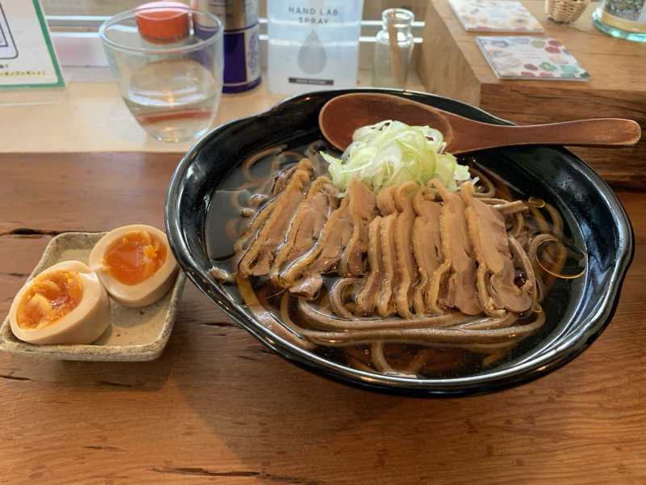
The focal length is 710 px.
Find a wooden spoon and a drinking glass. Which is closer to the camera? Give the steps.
Wooden spoon: at (461, 127), depth ≈ 38.7 cm
Drinking glass: at (166, 67), depth ≈ 44.5 cm
Comparison: 38.7 < 44.5
Closer: wooden spoon
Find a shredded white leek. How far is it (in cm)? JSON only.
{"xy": [396, 157], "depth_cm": 36.0}
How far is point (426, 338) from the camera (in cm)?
30.8
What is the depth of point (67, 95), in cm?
53.0
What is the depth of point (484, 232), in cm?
33.9
